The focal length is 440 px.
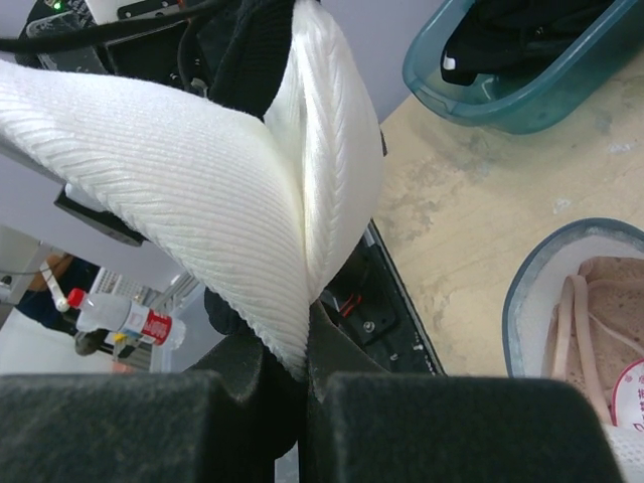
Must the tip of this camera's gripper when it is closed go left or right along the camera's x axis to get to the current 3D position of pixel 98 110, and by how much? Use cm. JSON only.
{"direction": "left", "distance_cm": 3.2}

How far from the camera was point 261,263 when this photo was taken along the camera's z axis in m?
0.09

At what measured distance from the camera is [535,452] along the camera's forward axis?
31mm

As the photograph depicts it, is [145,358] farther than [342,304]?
Yes

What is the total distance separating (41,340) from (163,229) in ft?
9.80

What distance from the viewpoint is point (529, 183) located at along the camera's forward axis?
0.47 meters

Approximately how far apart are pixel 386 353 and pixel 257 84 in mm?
352

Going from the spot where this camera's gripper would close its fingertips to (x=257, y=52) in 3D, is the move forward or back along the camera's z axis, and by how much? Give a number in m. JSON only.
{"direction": "forward", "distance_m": 0.079}

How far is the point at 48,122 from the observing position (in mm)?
76

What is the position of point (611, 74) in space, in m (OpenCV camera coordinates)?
(0.289, -0.167, 0.457)

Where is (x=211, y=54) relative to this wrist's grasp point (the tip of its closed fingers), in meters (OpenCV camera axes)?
(-0.047, -0.118, 0.082)

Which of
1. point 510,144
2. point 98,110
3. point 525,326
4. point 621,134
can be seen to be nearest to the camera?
point 98,110

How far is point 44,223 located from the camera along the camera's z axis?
0.95 metres

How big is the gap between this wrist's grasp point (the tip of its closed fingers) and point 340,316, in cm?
42.3

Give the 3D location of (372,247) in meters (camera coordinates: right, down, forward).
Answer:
(0.066, 0.008, 0.592)

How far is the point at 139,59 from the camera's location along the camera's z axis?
225 mm

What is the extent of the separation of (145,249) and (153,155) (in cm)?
106.8

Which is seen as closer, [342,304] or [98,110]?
[98,110]

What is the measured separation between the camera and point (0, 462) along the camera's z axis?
0.03 m

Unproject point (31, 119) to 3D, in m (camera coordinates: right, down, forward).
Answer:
(-0.053, -0.022, 0.075)

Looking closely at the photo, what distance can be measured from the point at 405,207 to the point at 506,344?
326 millimetres

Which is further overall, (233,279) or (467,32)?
(467,32)

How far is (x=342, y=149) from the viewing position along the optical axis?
0.11 m

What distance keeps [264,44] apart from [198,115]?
15.0 centimetres

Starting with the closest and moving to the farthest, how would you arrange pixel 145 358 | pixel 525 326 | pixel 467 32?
1. pixel 525 326
2. pixel 467 32
3. pixel 145 358

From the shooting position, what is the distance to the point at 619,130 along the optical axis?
0.43m

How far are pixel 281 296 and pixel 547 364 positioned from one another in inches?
11.16
